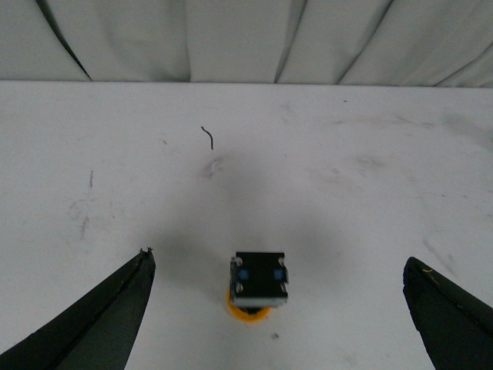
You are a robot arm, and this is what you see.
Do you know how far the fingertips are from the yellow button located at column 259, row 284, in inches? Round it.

About 4 inches.

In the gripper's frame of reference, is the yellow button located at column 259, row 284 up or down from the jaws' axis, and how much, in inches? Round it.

Down: 3 inches.

